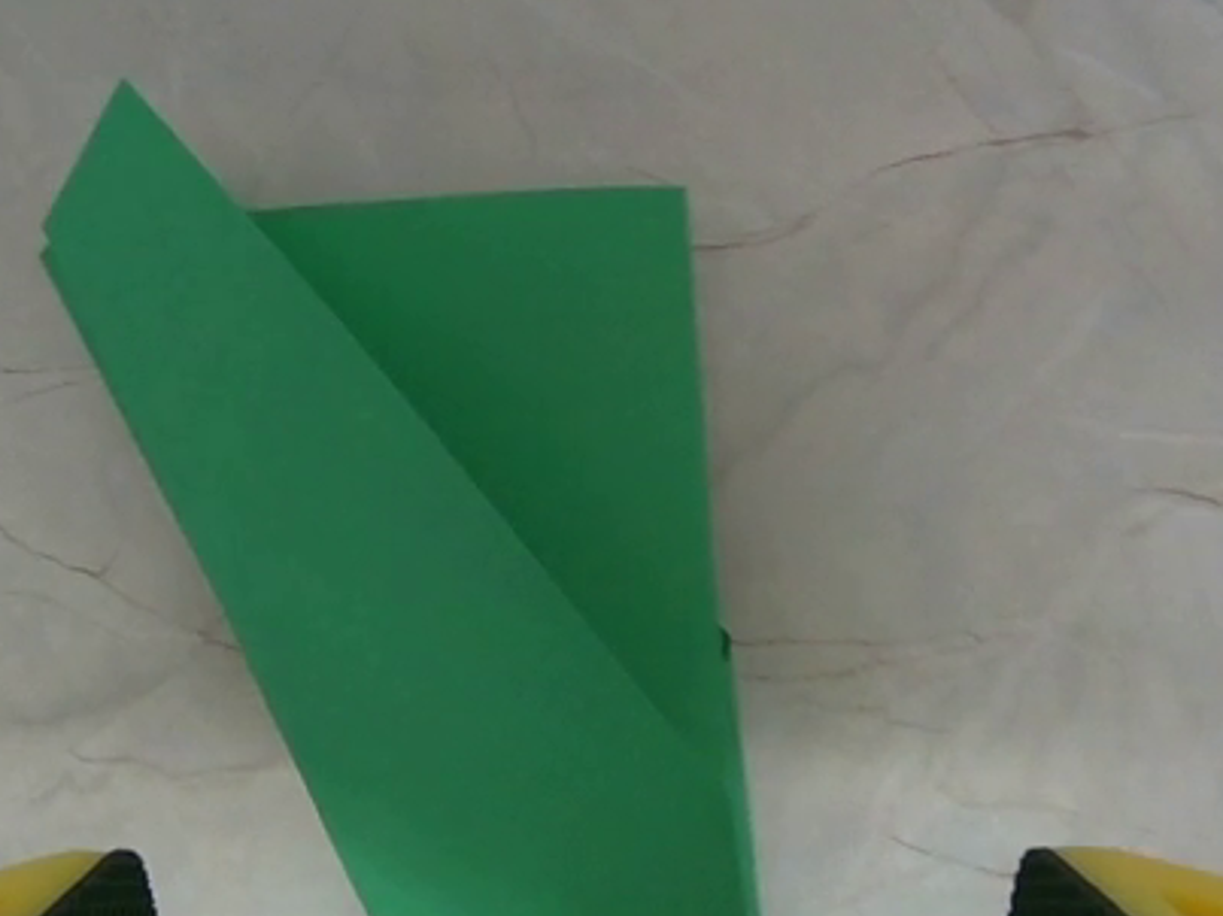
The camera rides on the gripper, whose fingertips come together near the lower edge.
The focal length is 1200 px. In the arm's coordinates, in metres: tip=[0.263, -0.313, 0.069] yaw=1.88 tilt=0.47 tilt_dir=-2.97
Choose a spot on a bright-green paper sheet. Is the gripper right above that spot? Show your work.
Bright-green paper sheet: at (414, 414)
Spot straight below the gripper: (548, 765)
Gap right in the picture ≈ -0.015 m
Gap up in the picture ≈ 0.042 m
Picture right, in the arm's axes = (cos(yaw), sin(yaw)) = (cos(1.88), sin(1.88)) = (-0.304, 0.953)
Picture up, in the arm's axes = (-sin(yaw), cos(yaw)) = (-0.953, -0.304)
Move = gap right · picture right + gap up · picture up = -0.015 · (-0.304, 0.953) + 0.042 · (-0.953, -0.304) = (-0.035, -0.027) m
Goal = tip + move = (0.263, -0.313) + (-0.035, -0.027) = (0.228, -0.340) m
Distance to move = √((-0.035)² + (-0.027)²) = 0.044 m
Lined up (within 0.02 m)? 0.044 ≥ 0.02, so no
